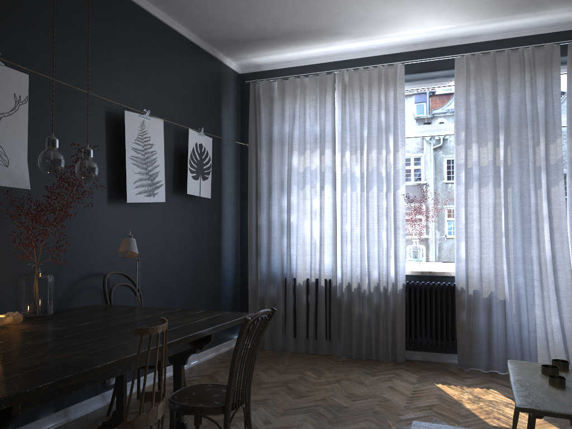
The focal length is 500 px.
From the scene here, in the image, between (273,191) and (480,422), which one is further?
(273,191)

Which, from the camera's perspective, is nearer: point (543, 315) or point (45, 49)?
point (45, 49)

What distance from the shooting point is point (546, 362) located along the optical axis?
408 centimetres

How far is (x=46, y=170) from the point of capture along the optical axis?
216 centimetres

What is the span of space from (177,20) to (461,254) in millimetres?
3188

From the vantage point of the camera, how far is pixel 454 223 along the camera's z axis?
444cm

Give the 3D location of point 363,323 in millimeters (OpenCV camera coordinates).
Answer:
(731, 945, 4646)

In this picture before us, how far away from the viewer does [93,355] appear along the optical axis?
1.79 m

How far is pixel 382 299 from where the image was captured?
4.60 metres

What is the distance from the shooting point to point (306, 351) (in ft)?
16.2

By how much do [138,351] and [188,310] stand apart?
4.18 ft

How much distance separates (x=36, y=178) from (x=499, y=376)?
3.77m

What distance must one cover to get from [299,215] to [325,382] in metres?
1.69

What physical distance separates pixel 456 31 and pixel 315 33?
1266 millimetres

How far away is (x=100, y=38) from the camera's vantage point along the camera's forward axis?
11.3 ft

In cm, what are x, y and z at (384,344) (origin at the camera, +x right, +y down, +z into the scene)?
(92, 114, 461)

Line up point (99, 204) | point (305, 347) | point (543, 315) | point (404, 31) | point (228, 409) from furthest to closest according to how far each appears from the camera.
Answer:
point (305, 347)
point (404, 31)
point (543, 315)
point (99, 204)
point (228, 409)

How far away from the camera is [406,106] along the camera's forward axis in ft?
16.4

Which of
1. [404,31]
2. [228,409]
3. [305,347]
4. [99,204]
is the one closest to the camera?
[228,409]

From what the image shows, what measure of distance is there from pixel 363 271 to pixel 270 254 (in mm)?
991

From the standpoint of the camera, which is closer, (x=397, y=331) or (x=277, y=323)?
(x=397, y=331)

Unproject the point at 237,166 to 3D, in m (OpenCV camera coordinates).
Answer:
(-0.52, -0.61, 5.38)

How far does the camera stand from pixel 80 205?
325 cm
